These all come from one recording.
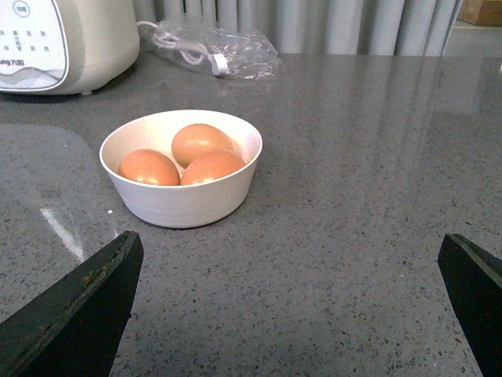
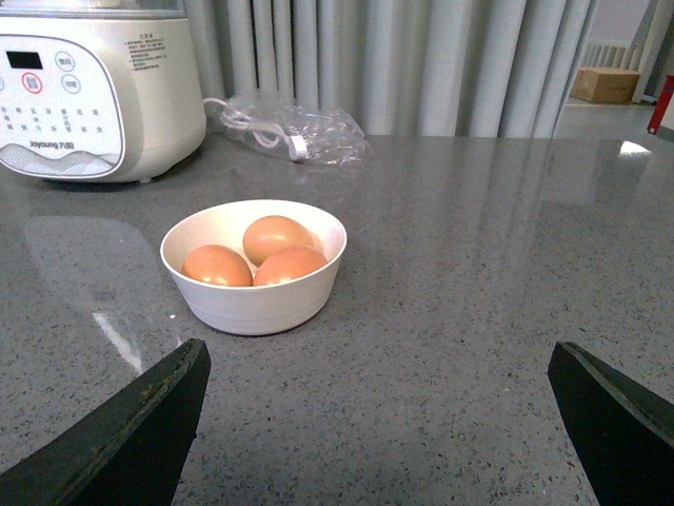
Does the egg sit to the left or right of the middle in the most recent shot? left
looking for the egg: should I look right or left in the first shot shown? left
